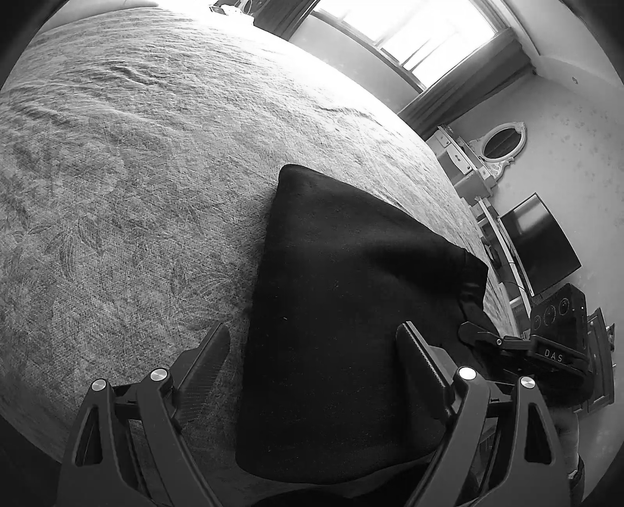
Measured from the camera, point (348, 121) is 0.515 m away.
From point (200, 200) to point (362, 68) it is 3.243 m.
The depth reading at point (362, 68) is 2.238 m.
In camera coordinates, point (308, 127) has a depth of 0.349 m.
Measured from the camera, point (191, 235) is 0.144 m away.
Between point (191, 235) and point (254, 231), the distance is 0.050 m.
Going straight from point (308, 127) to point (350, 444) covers 0.403 m.
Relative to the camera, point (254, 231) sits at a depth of 0.178 m.
